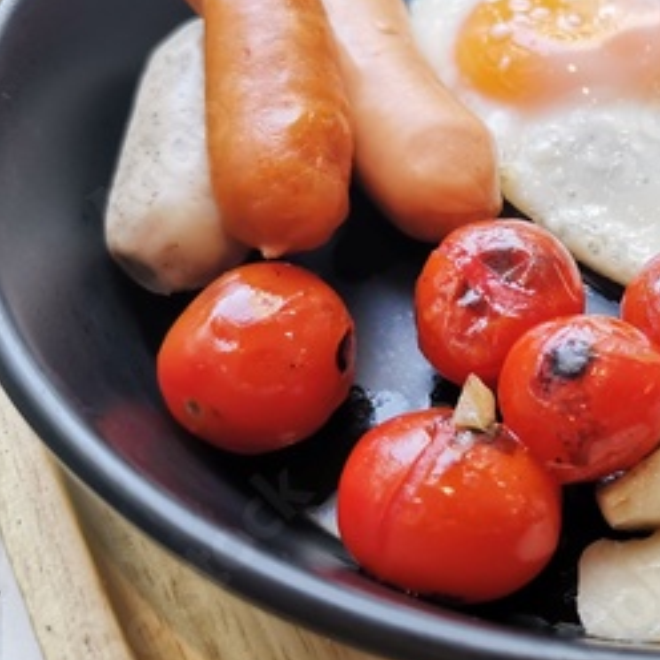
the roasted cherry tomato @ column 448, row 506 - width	3 cm
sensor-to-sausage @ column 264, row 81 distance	33 cm
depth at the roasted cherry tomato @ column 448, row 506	28 cm
